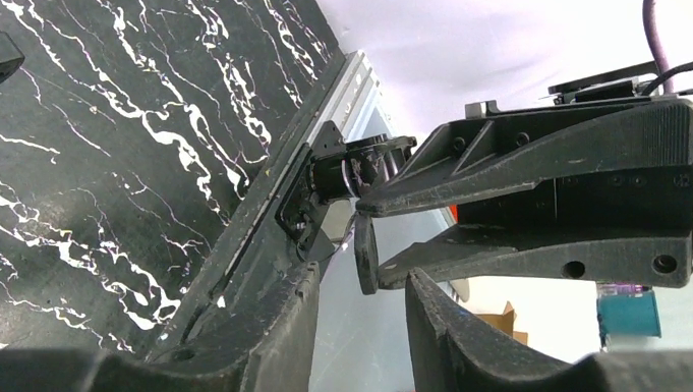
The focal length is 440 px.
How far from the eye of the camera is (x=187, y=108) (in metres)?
0.451

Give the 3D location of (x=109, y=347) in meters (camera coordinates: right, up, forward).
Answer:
(-0.186, -0.119, 0.346)

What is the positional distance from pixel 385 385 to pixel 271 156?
1.330 ft

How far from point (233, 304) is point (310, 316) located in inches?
14.33

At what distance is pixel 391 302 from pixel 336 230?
195mm

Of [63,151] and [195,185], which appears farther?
[195,185]

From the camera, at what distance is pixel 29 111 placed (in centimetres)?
33.0

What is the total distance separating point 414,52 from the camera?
2.467 feet

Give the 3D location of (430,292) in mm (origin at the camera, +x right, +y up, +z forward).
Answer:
(21, -24, 109)

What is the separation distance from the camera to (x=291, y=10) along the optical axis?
63.2 cm

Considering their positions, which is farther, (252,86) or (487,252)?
(252,86)

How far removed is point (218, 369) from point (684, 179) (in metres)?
0.178

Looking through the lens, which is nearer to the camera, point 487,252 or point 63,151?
point 487,252

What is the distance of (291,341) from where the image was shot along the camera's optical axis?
0.300ft

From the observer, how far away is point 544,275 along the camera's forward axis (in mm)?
170

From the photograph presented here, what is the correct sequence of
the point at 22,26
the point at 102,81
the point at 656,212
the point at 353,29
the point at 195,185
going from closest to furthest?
1. the point at 656,212
2. the point at 22,26
3. the point at 102,81
4. the point at 195,185
5. the point at 353,29

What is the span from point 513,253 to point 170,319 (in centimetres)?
32.9

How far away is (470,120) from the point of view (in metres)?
0.203

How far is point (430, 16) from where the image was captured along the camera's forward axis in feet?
2.305

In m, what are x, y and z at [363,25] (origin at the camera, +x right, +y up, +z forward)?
(0.030, 0.281, 0.744)

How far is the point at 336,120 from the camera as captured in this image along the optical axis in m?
0.687

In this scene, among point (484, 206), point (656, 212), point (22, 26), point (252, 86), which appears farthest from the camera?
point (252, 86)

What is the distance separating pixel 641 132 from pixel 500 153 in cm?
5.7
